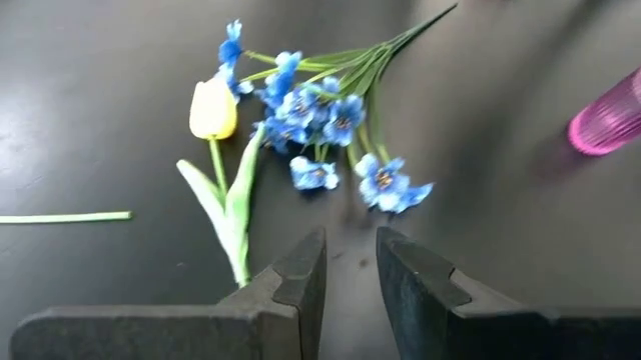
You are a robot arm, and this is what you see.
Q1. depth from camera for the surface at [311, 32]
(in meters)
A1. 0.330 meters

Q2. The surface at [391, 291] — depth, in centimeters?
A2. 9.0 centimeters

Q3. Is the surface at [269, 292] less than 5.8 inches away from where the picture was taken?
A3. yes

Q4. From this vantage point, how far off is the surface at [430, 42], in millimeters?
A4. 337 millimeters

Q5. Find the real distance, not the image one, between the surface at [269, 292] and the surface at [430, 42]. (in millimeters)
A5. 345 millimeters

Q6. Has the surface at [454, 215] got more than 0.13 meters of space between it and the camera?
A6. yes

